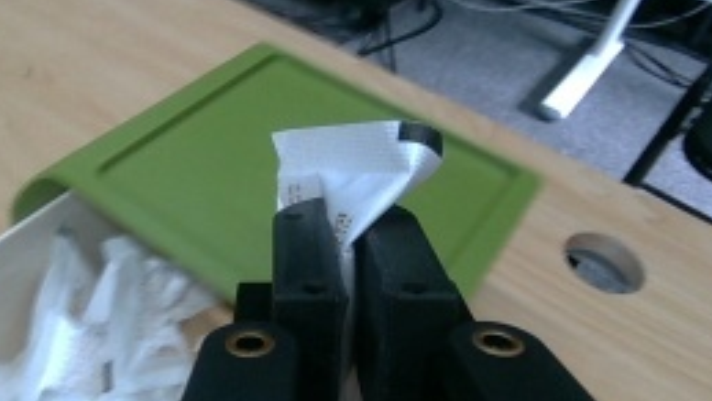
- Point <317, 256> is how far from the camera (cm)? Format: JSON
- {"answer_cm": 8.7}
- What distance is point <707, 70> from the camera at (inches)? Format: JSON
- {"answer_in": 37.6}
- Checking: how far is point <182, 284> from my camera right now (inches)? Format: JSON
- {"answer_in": 8.3}
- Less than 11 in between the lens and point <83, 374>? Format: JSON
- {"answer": true}
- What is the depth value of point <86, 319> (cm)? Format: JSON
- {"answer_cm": 20.5}
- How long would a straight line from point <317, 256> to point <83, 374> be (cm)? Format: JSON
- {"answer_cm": 14.5}
